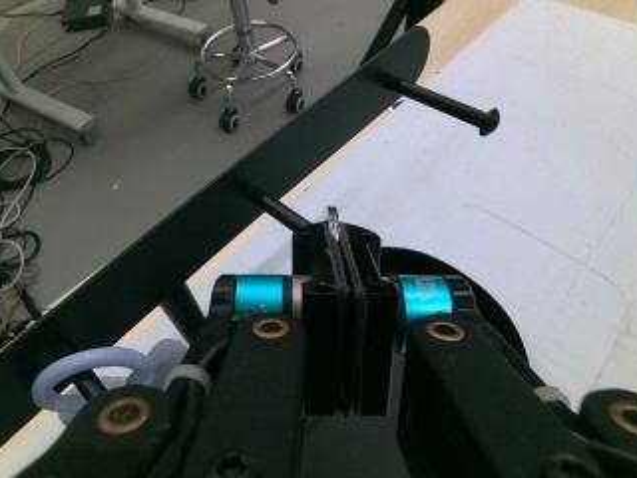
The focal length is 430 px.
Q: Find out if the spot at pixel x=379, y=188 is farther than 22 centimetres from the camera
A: yep
